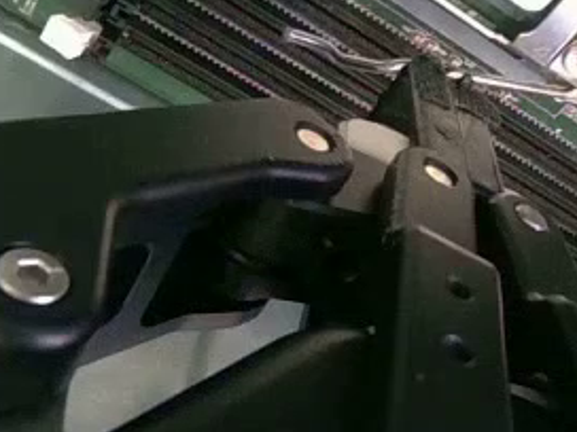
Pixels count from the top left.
Q: Could you estimate how far the surface at 238,102 is from the camera in m? No need to be exact. Number only.
A: 0.11
Q: Where along the depth axis is the surface at 340,193, counting from the camera in m? No need to be exact. Number only.
A: 0.11
Q: What depth would a depth sensor at the camera report for the surface at 522,295 in m? No need to be exact. Number only.
A: 0.10
Q: depth from camera for the surface at 531,407
(Unit: m) No need to be exact. Number only.
A: 0.09
Q: Tell which is farther away: the surface at 109,60 or the surface at 215,126.
A: surface at 109,60
Q: the camera and the surface at 433,191 less than 0.2 m apart? True or false?
A: True.
